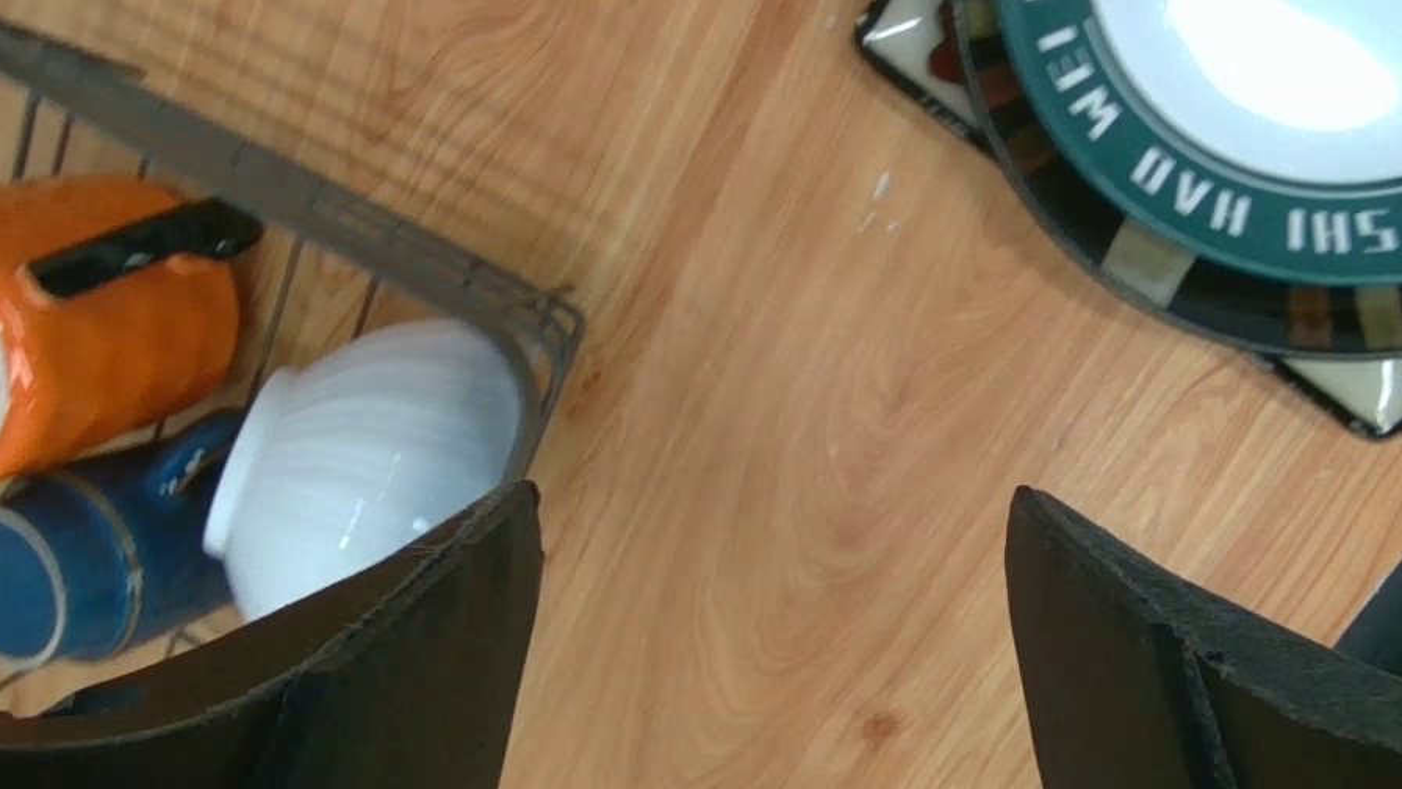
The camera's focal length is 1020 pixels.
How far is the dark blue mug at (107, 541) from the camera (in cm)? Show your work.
Actual span ≈ 6.0 cm
Opposite edges: (80, 460), (142, 643)
Span in pixels = √((142 − 80)² + (643 − 460)²) = 193 px
Distance = focal length × actual span ÷ span in pixels = 1020 × 6.0 ÷ 193 = 31.7 cm
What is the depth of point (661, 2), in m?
0.330
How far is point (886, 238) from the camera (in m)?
0.337
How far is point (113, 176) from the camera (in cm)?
33.8
